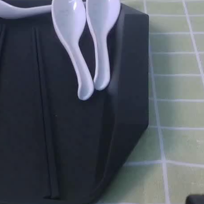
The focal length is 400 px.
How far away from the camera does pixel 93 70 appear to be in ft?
1.34

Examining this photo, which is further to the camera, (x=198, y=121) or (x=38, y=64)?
(x=38, y=64)

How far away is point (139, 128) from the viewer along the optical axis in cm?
30.5

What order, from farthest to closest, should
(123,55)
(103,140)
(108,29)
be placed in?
(108,29) → (123,55) → (103,140)

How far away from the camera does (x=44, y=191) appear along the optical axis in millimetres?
293

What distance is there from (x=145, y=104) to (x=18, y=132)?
0.11 meters

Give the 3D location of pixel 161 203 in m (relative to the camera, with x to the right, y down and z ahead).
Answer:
(0.042, 0.072, 0.285)

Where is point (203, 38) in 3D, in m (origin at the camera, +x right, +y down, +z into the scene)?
(0.112, -0.070, 0.458)

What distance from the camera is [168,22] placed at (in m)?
0.49

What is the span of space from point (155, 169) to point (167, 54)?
16.4 cm

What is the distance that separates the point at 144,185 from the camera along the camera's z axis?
0.977 feet

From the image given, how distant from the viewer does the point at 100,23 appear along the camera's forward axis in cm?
44.6

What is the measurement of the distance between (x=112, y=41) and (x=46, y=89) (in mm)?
97

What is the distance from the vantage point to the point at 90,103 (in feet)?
1.22

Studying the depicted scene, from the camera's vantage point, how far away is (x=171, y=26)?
48.0 centimetres

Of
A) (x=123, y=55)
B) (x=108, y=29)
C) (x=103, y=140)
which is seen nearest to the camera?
(x=103, y=140)

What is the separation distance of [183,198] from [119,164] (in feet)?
0.17

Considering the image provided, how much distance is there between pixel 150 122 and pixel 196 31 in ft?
0.54

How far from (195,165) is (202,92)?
0.309 ft

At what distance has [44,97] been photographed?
376 millimetres

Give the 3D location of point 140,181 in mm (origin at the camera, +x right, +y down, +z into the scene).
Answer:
(29, 59, 301)

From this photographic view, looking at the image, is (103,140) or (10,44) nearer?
(103,140)

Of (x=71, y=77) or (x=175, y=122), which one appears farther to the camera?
(x=71, y=77)
